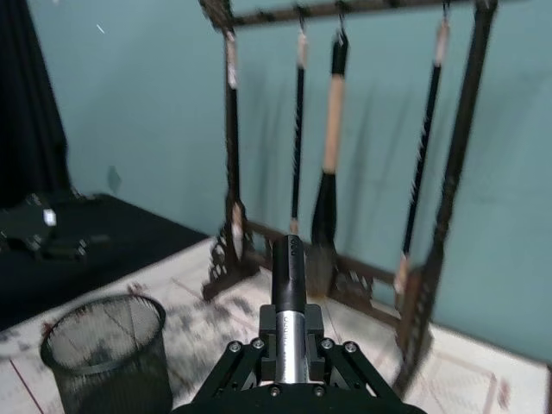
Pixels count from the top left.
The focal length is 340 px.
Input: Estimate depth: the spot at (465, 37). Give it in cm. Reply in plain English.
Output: Approximately 32.8 cm.
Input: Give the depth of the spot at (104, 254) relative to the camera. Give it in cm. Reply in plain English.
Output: Estimated at 61.0 cm.
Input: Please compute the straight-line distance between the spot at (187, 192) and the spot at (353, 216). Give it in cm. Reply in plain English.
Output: My estimate is 34.8 cm.
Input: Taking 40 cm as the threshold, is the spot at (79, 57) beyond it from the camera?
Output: yes
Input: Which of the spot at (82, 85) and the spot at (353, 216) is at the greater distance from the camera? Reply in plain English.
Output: The more distant is the spot at (82, 85).
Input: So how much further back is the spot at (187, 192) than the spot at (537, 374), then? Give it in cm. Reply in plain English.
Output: I'd say 30.5 cm.
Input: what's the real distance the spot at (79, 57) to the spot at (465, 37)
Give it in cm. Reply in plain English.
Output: approx 81.3 cm
